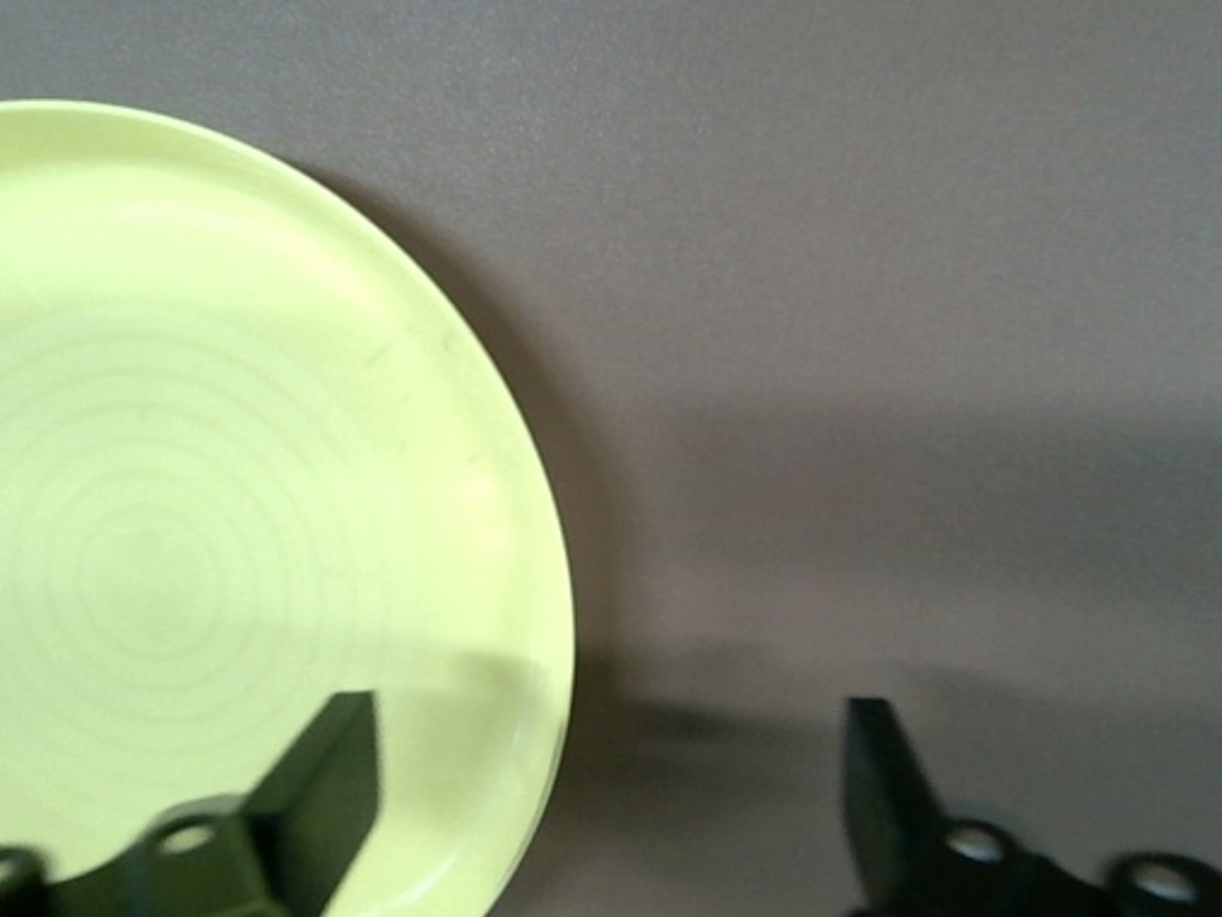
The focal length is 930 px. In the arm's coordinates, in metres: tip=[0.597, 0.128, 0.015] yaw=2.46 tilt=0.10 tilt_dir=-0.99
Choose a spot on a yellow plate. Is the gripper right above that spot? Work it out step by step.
Yellow plate: pixel (224, 472)
Where the gripper would land: (634, 692)
Gap right in the picture ≈ -0.079 m
Gap up in the picture ≈ 0.043 m
Picture right, in the arm's axes = (cos(yaw), sin(yaw)) = (cos(2.46), sin(2.46)) = (-0.777, 0.630)
Picture up, in the arm's axes = (-sin(yaw), cos(yaw)) = (-0.630, -0.777)
Move = gap right × picture right + gap up × picture up = -0.079 × (-0.777, 0.630) + 0.043 × (-0.630, -0.777) = (0.034, -0.083) m
Target = tip + move = (0.597, 0.128) + (0.034, -0.083) = (0.631, 0.045) m
Length of the move = √(0.034² + (-0.083)²) = 0.090 m
Lined up (within 0.02 m)? 0.090 ≥ 0.02, so no
